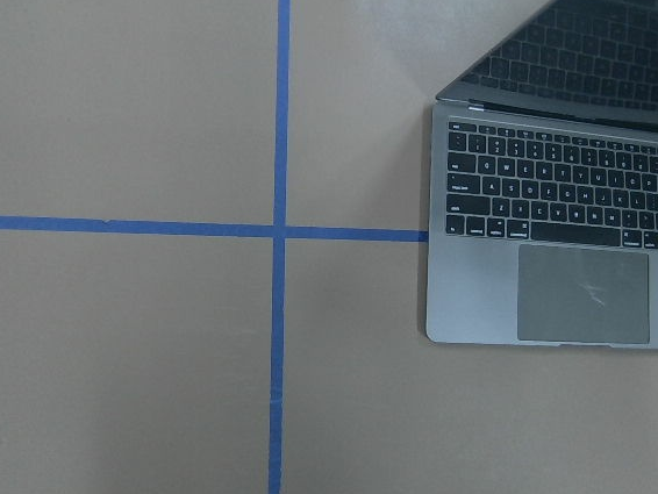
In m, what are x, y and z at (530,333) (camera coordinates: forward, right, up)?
(0.476, 0.180, -0.077)

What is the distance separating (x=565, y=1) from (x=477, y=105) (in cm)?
18.1

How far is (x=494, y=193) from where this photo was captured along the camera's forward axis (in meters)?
0.48

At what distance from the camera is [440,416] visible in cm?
46.0

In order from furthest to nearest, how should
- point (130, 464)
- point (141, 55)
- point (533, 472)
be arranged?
1. point (533, 472)
2. point (141, 55)
3. point (130, 464)

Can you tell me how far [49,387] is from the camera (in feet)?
1.34

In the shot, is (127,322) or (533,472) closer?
(127,322)

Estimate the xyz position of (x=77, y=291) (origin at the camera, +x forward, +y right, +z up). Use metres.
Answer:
(0.417, -0.192, -0.034)

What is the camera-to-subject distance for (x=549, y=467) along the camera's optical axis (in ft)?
1.56

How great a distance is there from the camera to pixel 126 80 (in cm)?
43.7

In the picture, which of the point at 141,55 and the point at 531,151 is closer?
the point at 141,55

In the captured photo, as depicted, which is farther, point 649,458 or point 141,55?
point 649,458

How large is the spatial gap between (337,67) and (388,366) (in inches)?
10.30

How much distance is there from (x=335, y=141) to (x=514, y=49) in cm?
16.2

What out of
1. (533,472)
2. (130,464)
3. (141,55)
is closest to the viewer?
(130,464)

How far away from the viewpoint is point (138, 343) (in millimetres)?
421

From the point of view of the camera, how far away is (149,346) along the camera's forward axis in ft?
1.39

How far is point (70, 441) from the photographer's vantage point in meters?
0.41

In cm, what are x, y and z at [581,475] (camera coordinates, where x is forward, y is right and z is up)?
(48.0, 22.8, -20.7)

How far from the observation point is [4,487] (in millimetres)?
396

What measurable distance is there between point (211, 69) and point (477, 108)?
0.23m

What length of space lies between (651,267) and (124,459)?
491mm

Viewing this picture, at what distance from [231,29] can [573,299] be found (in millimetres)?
383
